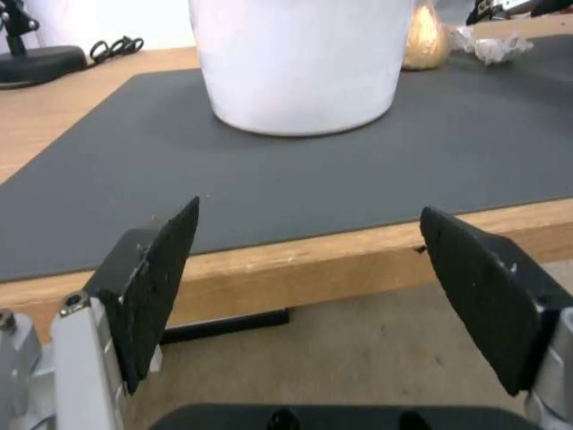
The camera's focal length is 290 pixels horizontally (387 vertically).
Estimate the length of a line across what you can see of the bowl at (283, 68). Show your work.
Real size ≈ 17.5 cm
Opposite edges: (201, 68), (400, 68)
Apparent size = 400 - 201 = 199 px
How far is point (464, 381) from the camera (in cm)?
90.9
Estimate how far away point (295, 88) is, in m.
0.22
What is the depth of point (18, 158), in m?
0.25
